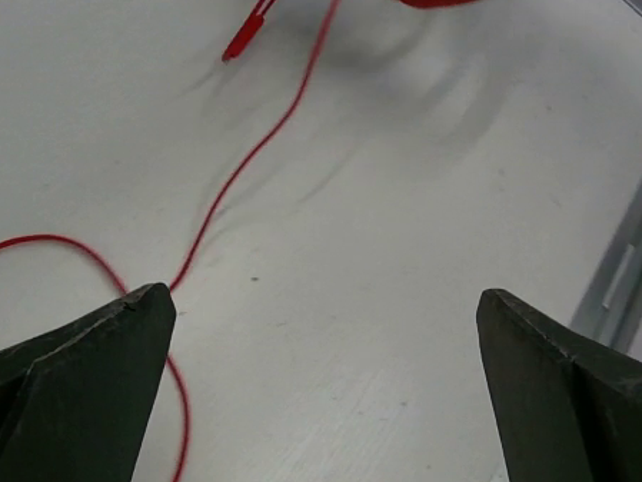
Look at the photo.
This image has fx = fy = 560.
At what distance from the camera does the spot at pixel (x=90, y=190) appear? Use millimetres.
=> Somewhere near 324 millimetres.
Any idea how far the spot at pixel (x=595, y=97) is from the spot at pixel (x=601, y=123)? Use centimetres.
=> roughly 3 centimetres
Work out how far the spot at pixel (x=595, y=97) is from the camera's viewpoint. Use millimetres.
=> Maybe 515 millimetres.
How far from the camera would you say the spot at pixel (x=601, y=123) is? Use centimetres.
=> Somewhere near 50 centimetres.
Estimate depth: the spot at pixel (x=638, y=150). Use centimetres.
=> I'd estimate 51 centimetres.
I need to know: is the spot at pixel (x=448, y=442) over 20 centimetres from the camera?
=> Yes
